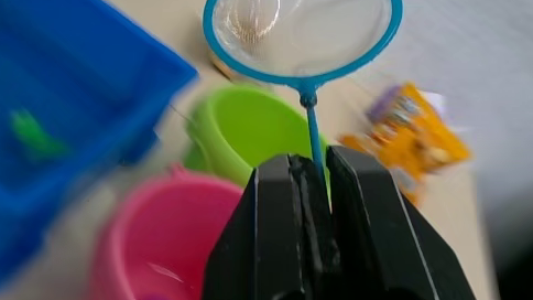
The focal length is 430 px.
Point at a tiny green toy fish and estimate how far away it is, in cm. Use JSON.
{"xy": [41, 146], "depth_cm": 28.5}
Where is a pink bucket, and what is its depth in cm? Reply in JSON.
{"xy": [149, 289], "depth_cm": 25.7}
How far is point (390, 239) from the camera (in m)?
0.061
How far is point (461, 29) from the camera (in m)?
0.684
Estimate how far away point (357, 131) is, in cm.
57.5
